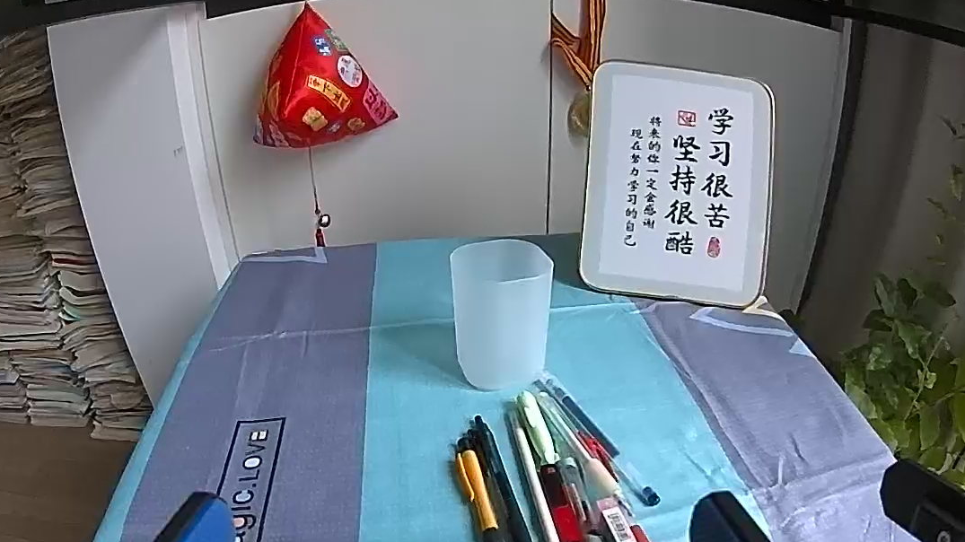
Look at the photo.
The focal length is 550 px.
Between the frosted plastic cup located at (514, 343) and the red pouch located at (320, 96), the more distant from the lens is the red pouch.
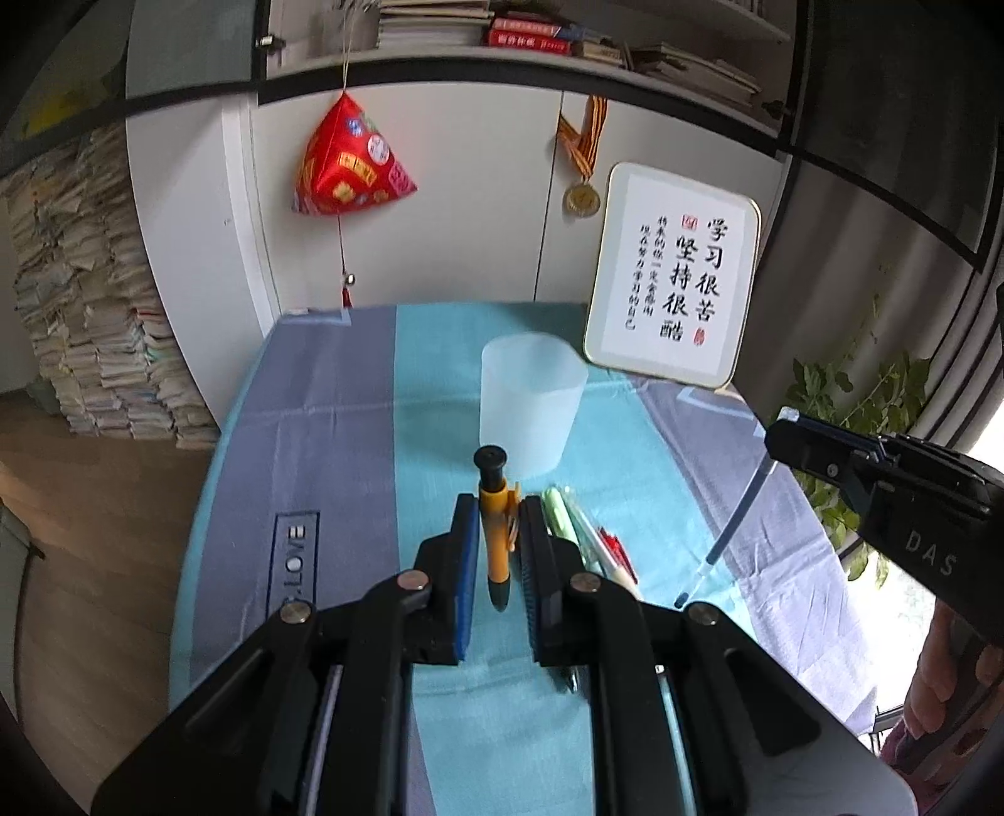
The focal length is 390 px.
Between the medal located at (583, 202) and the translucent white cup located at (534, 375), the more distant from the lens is the medal.
